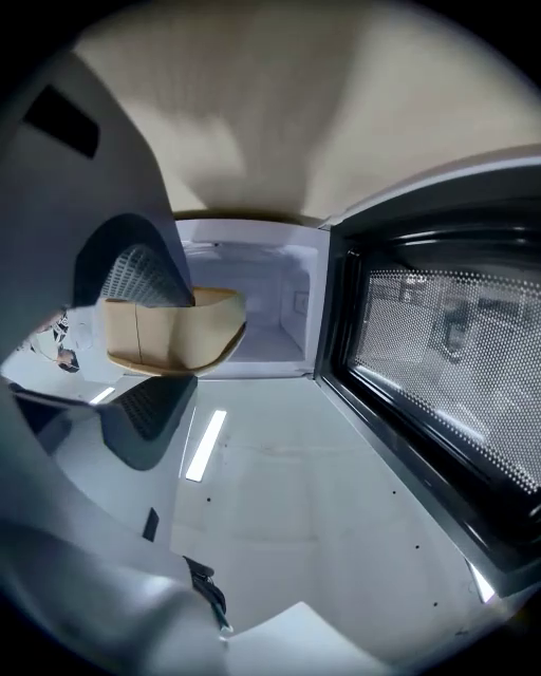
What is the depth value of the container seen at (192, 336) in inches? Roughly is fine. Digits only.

4

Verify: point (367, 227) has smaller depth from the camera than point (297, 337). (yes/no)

Yes

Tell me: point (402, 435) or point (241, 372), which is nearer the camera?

point (402, 435)

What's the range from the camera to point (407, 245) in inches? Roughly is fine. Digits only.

4

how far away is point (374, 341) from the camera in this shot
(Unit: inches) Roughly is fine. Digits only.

6

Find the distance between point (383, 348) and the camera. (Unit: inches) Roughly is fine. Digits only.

6

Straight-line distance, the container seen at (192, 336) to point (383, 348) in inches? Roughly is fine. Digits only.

7

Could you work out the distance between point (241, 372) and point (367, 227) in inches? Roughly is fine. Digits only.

10

